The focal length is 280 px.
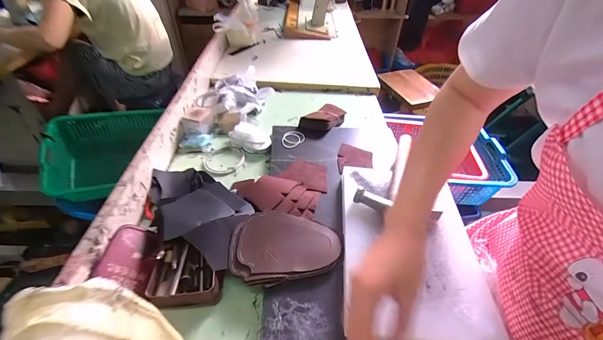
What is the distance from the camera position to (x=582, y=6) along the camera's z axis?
19.4 cm

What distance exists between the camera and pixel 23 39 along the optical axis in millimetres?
869

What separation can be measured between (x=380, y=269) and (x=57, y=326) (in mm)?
273

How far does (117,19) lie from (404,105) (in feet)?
4.765

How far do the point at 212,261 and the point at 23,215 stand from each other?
1338mm

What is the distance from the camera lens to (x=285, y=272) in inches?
16.15

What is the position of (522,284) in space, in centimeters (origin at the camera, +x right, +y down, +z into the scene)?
(26.8, 13.9, 34.4)

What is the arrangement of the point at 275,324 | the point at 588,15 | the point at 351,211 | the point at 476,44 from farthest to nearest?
the point at 351,211, the point at 275,324, the point at 476,44, the point at 588,15

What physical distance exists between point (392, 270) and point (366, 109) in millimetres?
737

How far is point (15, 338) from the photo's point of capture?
196mm

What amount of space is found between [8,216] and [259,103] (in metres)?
1.257

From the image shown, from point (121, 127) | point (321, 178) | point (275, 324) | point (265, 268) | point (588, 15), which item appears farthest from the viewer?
point (121, 127)

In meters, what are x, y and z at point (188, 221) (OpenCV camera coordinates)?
(-0.178, 0.081, 0.447)

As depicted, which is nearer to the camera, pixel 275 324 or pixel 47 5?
pixel 275 324

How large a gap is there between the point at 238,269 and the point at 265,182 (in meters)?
0.187

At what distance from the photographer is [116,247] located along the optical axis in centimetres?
41.6

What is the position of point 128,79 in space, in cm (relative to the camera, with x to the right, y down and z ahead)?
(-73.7, -38.5, 120.5)

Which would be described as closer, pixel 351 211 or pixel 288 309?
pixel 288 309

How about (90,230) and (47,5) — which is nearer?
(90,230)

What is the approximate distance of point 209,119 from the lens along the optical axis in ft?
2.295

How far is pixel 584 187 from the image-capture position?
20.6 cm

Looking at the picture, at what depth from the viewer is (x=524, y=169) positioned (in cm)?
130.5

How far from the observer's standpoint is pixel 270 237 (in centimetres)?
45.0
